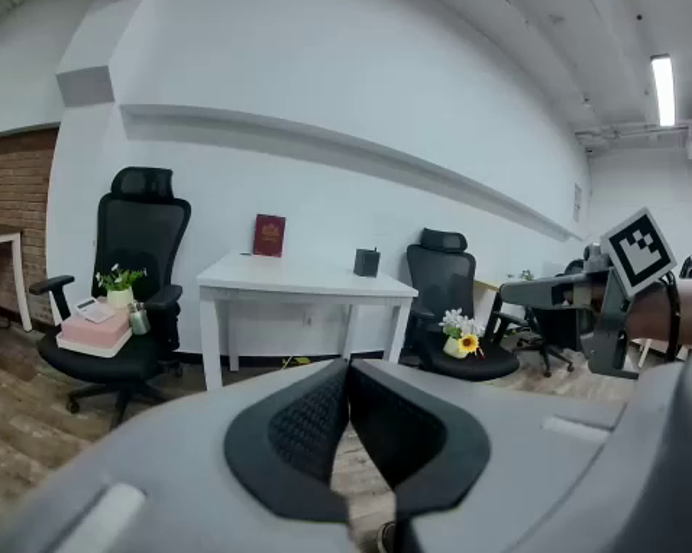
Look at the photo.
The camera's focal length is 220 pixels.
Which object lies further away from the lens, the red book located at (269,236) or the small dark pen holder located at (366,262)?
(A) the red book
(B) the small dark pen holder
A
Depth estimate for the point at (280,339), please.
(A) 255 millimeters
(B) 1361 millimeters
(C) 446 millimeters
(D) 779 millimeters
B
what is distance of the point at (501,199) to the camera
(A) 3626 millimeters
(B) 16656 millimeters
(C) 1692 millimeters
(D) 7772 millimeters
C
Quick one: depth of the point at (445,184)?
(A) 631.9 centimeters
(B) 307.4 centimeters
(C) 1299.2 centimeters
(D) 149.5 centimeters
D
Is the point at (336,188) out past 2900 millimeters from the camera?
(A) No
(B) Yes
A
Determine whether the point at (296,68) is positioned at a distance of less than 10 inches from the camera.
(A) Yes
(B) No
B
